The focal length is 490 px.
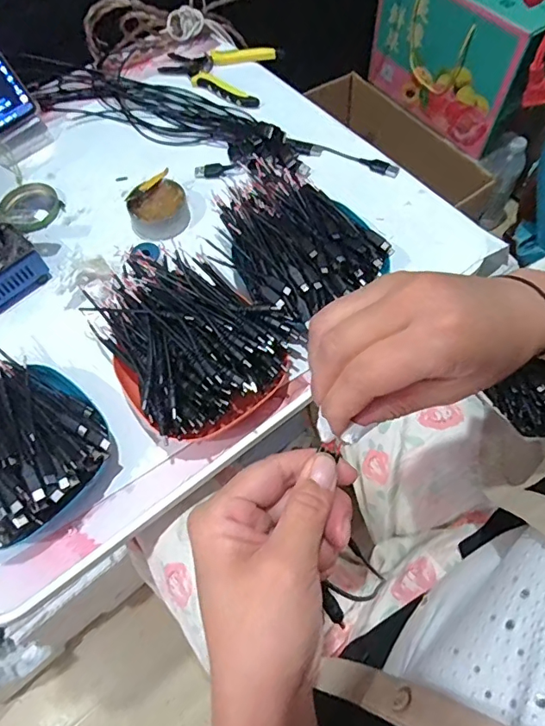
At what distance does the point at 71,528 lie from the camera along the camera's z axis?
39.9 cm

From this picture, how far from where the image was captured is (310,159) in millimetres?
577

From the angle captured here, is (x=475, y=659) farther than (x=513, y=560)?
No

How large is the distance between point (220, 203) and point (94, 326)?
0.573 ft

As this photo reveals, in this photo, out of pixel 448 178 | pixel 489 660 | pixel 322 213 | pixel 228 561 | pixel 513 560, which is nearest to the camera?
pixel 228 561

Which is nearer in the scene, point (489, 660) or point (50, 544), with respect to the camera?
point (489, 660)

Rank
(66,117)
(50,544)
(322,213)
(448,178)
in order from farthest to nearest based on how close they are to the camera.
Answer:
(448,178)
(66,117)
(322,213)
(50,544)

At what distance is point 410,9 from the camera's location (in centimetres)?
87.8

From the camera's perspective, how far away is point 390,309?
0.728 ft

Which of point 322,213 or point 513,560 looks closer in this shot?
point 513,560

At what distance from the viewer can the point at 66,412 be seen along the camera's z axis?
1.319 ft

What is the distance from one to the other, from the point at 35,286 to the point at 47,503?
0.827 feet

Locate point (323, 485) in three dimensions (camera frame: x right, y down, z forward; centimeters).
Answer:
(2.5, 6.0, 24.1)

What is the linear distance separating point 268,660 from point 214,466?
9.07 inches

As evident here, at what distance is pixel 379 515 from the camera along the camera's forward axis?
20.30 inches

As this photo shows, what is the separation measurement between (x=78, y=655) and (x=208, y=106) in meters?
0.86

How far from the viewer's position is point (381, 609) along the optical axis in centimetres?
40.5

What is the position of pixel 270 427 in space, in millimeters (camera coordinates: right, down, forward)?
(-2, 57, 433)

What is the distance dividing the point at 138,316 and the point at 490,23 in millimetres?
770

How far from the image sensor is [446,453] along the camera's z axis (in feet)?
1.56

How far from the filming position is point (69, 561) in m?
0.39

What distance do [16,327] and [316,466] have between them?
0.38 m

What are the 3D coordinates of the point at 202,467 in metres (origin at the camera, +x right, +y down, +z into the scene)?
(-0.060, 0.089, 0.419)
